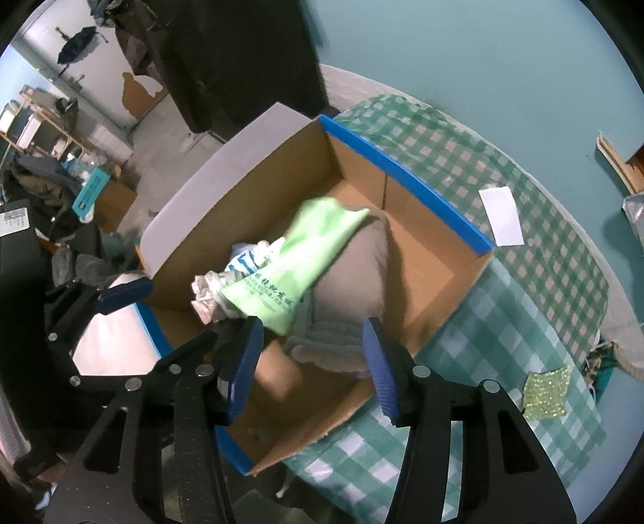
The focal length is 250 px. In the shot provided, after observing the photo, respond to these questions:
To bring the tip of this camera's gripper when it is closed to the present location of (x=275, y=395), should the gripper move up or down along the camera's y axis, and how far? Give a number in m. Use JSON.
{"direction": "down", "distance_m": 0.134}

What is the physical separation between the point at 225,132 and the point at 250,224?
2.783ft

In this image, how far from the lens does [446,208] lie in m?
0.19

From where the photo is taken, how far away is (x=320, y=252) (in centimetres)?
24.8

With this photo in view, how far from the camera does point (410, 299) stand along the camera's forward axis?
27.7 centimetres

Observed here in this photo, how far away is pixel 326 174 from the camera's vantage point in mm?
332

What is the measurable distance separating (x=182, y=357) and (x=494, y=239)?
0.73 meters

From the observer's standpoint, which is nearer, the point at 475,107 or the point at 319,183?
the point at 319,183

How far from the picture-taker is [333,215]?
273mm

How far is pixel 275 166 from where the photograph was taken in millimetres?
257

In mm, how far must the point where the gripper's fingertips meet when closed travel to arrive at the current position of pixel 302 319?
64

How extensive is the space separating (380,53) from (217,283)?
848mm

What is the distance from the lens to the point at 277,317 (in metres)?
0.24

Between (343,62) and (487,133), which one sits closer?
(487,133)

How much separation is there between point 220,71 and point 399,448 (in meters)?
0.99

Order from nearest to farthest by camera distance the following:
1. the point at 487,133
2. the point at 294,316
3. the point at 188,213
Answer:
the point at 294,316 < the point at 188,213 < the point at 487,133

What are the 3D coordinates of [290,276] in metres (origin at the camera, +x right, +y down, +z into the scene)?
(-0.022, 0.016, 0.243)

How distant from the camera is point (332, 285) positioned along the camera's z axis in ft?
0.75

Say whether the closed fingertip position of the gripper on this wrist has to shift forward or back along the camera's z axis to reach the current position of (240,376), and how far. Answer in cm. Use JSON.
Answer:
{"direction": "back", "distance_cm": 5.1}

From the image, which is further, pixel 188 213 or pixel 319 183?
pixel 188 213

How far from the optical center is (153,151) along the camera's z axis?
1566mm

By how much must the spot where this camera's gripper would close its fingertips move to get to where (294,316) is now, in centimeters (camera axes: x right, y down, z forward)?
(-1.9, 1.7, 10.7)

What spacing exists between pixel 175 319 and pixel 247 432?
16.5cm

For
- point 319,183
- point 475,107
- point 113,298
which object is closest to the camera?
point 113,298

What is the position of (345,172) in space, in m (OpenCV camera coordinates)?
(0.044, -0.117, 0.312)

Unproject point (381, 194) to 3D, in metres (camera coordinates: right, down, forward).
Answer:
(0.082, -0.078, 0.281)

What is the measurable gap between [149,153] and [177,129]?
31.2 cm
